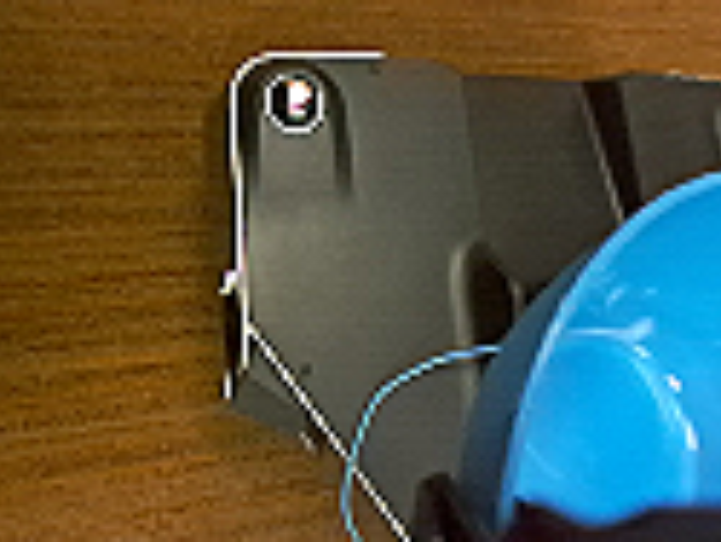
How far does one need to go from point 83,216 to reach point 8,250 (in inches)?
4.20

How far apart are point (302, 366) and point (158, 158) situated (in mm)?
429

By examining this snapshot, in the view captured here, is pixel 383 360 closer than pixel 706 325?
No

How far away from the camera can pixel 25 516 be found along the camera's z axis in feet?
2.10

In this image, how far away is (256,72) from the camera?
0.47m

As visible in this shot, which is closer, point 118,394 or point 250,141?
point 250,141

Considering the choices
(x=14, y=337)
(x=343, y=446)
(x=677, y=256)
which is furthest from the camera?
(x=14, y=337)

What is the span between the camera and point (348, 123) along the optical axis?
18.93 inches

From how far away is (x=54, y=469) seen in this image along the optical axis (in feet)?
2.14

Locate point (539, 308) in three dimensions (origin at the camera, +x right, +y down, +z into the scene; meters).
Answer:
(0.047, 0.010, 0.138)

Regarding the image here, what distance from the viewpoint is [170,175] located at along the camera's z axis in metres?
0.71

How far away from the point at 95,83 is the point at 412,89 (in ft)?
1.48

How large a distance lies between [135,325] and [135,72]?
337mm

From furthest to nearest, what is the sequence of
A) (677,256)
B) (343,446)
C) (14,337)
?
1. (14,337)
2. (343,446)
3. (677,256)

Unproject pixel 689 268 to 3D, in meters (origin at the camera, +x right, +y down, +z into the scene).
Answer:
(0.103, -0.001, 0.163)

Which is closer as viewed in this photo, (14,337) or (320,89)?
(320,89)

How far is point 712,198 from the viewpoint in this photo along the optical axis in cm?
13.8

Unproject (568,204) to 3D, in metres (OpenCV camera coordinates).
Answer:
(0.222, -0.071, 0.559)

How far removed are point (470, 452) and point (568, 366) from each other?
56 mm

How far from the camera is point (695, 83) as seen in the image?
607mm

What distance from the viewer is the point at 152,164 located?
0.70 m

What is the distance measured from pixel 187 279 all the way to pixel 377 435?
1.298 feet

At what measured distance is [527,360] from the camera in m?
0.13
